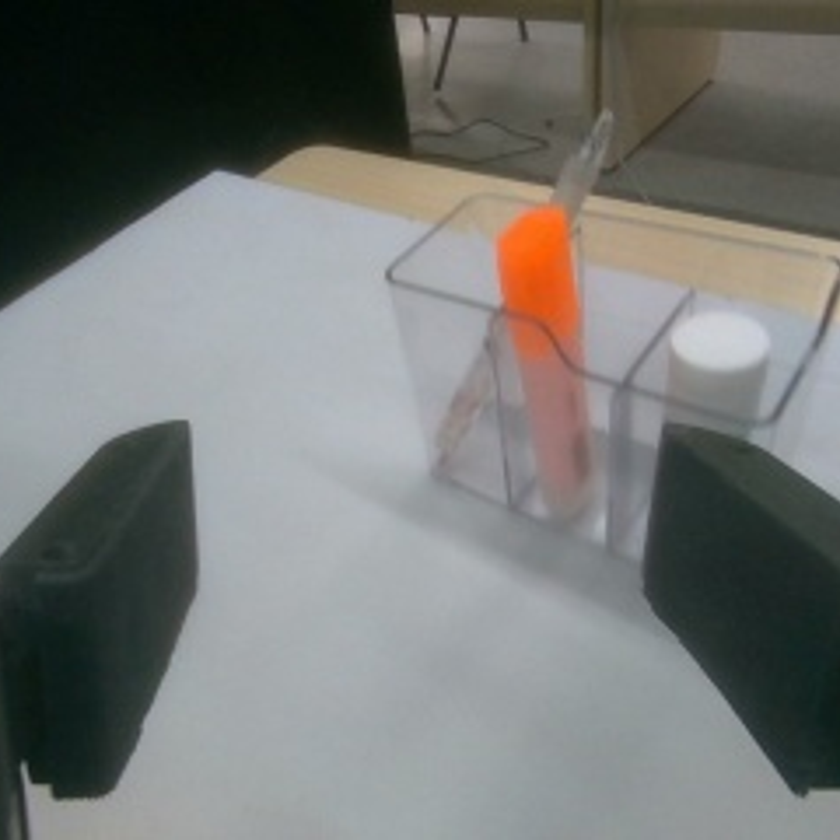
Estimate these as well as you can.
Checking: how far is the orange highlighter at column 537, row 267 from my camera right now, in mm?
Looks like 220 millimetres.
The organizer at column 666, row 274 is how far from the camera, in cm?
Looks like 25.7 centimetres.
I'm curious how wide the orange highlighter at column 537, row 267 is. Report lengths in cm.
Approximately 1.9 centimetres.
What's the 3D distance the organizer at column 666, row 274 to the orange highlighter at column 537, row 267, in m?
Somewhere around 0.065 metres.
